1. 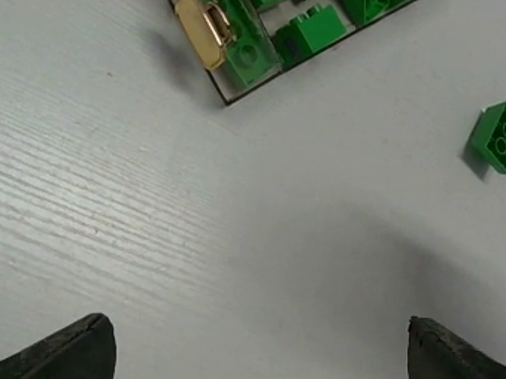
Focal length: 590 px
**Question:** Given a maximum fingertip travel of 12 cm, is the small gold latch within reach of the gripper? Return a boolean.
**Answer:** false

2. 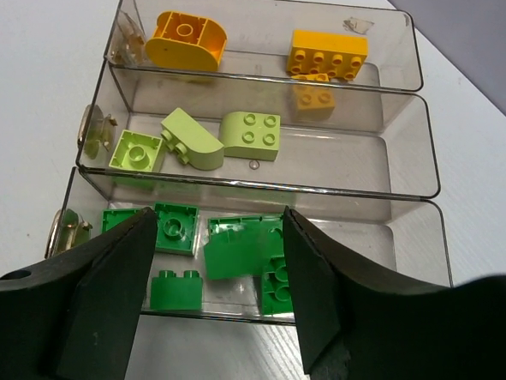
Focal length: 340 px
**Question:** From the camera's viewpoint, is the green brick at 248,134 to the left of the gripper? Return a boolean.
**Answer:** false

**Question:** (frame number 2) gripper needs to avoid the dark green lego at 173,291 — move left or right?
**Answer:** right

